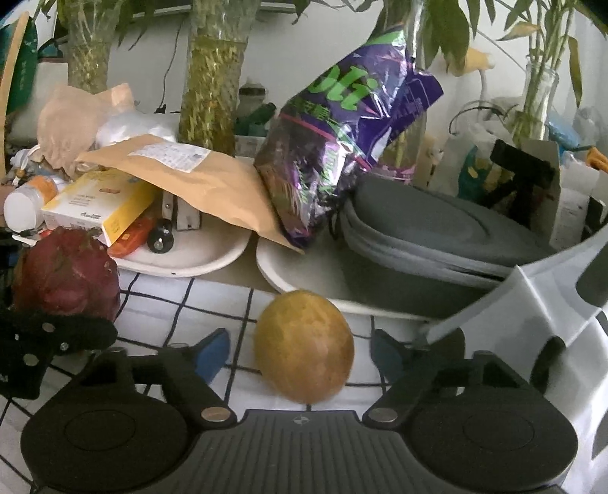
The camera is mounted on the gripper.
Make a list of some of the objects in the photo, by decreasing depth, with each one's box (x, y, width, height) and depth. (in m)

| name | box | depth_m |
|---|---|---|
| white tray | [13, 214, 238, 64] | 0.244 |
| white tray | [256, 231, 173, 90] | 0.224 |
| yellow and white box | [42, 169, 115, 78] | 0.223 |
| glass vase | [179, 0, 82, 155] | 0.219 |
| brown paper envelope | [77, 135, 222, 117] | 0.218 |
| purple snack bag | [255, 28, 188, 220] | 0.212 |
| yellow-brown round fruit | [254, 290, 100, 114] | 0.130 |

